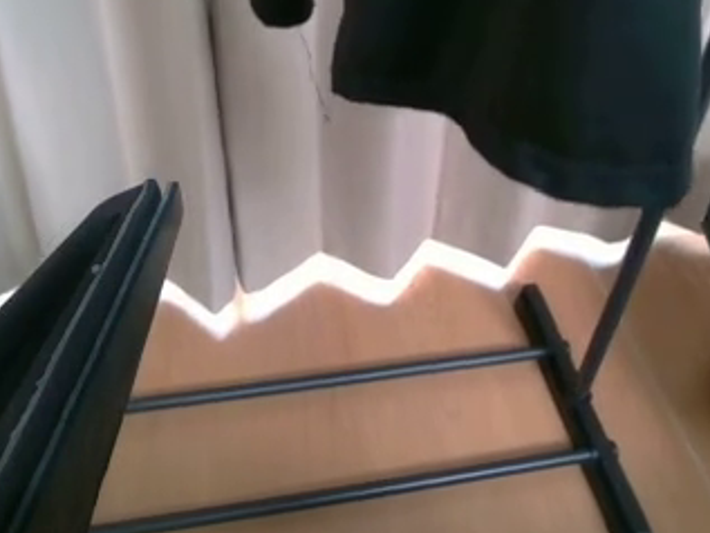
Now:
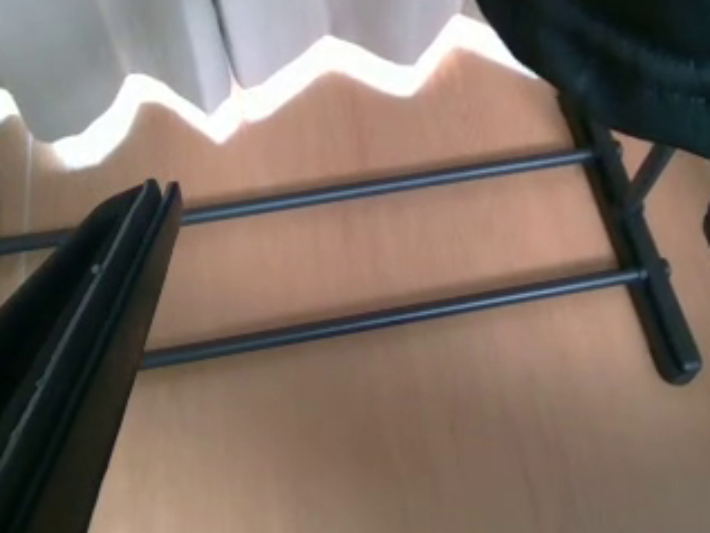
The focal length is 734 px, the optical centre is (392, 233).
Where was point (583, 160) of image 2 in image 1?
[538, 356]
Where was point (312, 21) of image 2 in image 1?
[308, 238]
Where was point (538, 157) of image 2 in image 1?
[499, 354]
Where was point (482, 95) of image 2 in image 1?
[451, 304]
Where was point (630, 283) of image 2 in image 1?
[584, 462]
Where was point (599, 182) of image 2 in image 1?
[552, 376]
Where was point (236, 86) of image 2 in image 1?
[240, 290]
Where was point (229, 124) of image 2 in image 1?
[231, 323]
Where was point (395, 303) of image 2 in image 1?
[375, 479]
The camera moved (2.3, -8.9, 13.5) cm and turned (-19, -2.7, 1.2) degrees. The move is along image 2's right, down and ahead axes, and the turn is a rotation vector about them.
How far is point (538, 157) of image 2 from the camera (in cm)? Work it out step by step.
In image 1: (499, 354)
Lens distortion: small
With the camera's turn undone = (499, 354) rotated by (19, 2.7, -1.2) degrees = (535, 106)
Parallax in y = 106 - 157 = -51 px
Pixels from centre = 106 - 233 = -127 px
Depth = (focal length * move down - pixels from centre * move ahead) / parallax = (734 * (-8.9) - (-127) * 13.5) / (-51) = (-6532.6 - (-1714.5)) / (-51) = -4818.1 / (-51) = 94.5 cm
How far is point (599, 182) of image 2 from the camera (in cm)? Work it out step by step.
In image 1: (552, 376)
Lens distortion: small
With the camera's turn undone = (552, 376) rotated by (19, 2.7, -1.2) degrees = (588, 127)
Parallax in y = 127 - 182 = -55 px
Pixels from centre = 127 - 233 = -106 px
Depth = (focal length * move down - pixels from centre * move ahead) / parallax = (734 * (-8.9) - (-106) * 13.5) / (-55) = (-6532.6 - (-1431)) / (-55) = -5101.6 / (-55) = 92.8 cm
